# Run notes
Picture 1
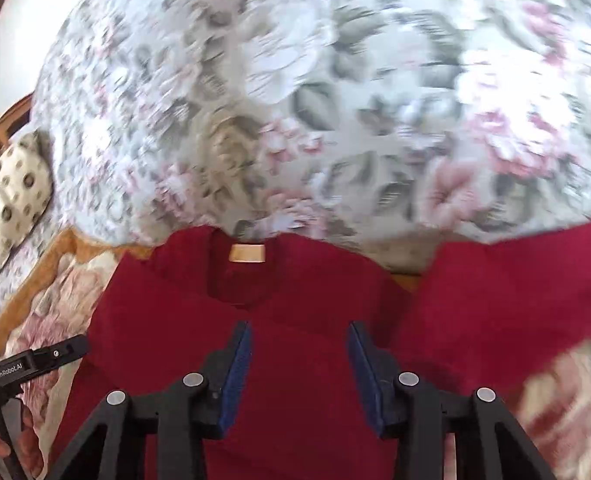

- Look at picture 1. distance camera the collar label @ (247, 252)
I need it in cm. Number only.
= 28.9
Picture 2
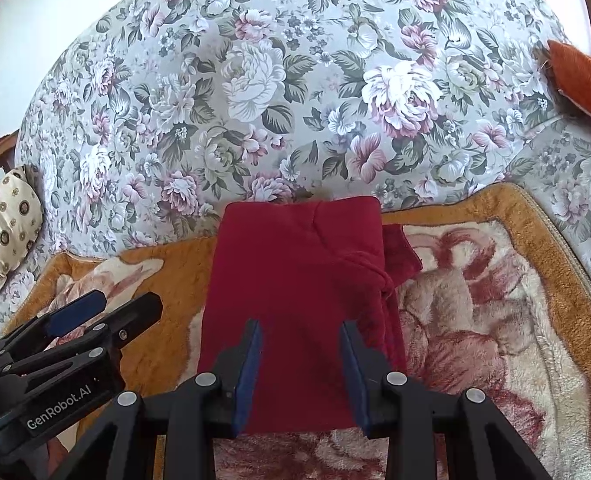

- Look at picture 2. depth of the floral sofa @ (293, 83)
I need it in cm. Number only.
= 35.6
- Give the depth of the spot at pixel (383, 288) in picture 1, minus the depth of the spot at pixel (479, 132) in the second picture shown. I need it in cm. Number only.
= -8.8
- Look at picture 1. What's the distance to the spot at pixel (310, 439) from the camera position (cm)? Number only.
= 13.9
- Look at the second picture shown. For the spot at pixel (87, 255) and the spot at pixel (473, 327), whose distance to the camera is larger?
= spot at pixel (87, 255)
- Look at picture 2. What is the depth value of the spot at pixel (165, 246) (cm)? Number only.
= 45.6
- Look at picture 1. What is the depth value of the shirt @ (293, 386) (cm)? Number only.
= 17.6
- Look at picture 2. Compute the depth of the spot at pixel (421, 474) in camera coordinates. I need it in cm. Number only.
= 3.7
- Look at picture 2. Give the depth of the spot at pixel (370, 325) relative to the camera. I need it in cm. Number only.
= 16.2
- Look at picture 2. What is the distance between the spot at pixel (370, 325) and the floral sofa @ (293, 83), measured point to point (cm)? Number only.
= 35.5
